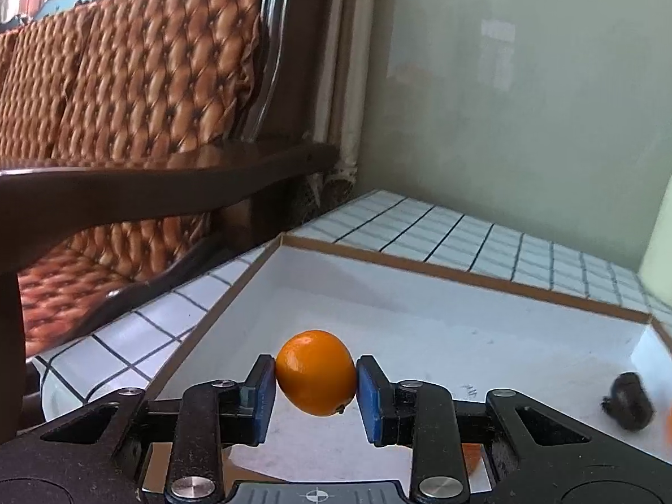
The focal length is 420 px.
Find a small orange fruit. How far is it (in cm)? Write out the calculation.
Pixel: (316, 372)
Endpoints: (291, 338), (343, 408)
Apparent size = sqrt((343 - 291)^2 + (408 - 338)^2) = 87 px
Real size ≈ 3.0 cm
Distance from the camera = focal length * real size / apparent size = 420 * 3.0 / 87 = 14.5 cm
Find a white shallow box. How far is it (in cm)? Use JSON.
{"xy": [460, 331], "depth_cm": 30.7}
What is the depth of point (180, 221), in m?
0.57
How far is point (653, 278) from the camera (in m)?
0.42
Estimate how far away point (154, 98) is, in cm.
59.4
